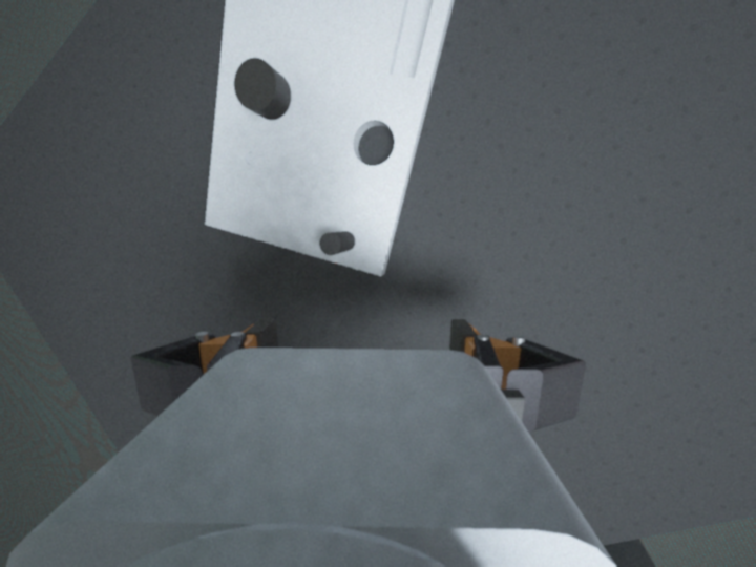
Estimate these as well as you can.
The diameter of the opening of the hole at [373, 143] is 0.03 meters.
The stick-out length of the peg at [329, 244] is 0.03 meters.
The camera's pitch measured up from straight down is 18 degrees.
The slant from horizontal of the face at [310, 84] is 0 degrees.
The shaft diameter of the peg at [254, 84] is 0.03 meters.
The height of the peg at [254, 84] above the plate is 0.02 meters.
